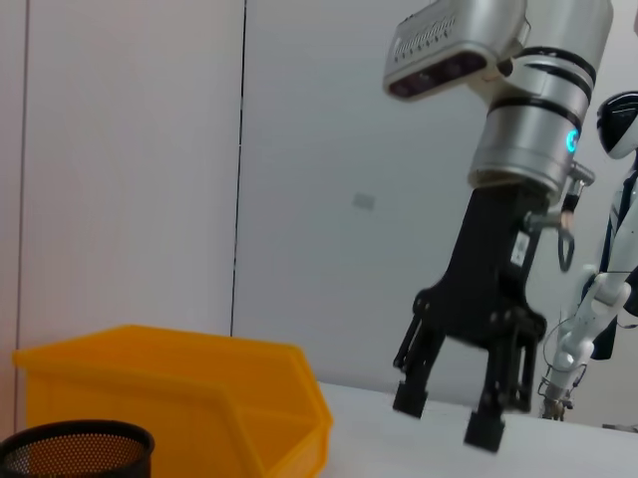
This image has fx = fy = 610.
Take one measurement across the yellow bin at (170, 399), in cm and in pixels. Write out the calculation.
Real span ≈ 23.4 cm
Opposite edges: (25, 401), (325, 401)
Apparent span = 325 − 25 = 300 px
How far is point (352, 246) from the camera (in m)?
0.848
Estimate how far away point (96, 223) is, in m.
0.625
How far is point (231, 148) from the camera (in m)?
0.886
